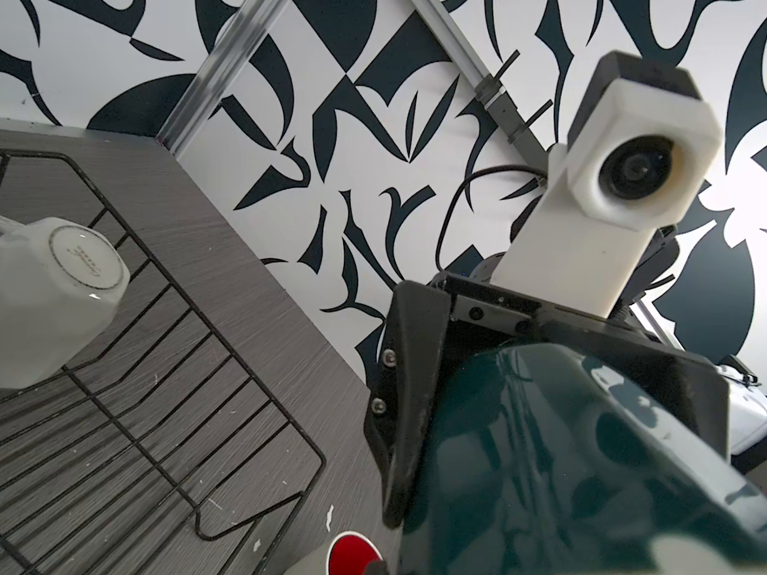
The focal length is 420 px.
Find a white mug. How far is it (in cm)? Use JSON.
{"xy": [28, 300], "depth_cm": 26.0}
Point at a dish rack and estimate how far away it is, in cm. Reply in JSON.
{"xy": [28, 556], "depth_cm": 28.4}
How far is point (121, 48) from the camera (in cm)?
55.2
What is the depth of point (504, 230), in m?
0.711
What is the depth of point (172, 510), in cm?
37.5
